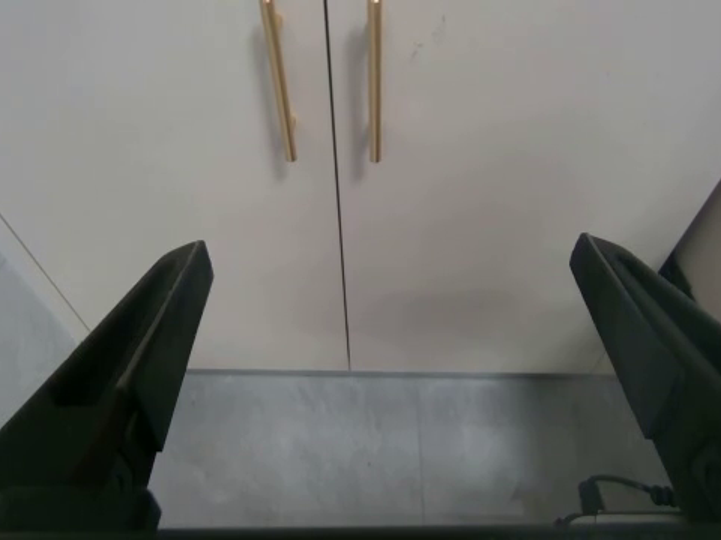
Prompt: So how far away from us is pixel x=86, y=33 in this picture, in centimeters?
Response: 40.7 cm

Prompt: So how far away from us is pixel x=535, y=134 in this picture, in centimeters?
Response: 47.5 cm

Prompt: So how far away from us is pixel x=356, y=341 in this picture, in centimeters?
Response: 73.5 cm

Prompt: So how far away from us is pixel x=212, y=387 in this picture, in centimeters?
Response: 90.5 cm

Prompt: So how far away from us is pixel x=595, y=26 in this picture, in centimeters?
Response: 40.4 cm

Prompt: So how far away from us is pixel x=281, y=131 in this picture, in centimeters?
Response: 45.2 cm

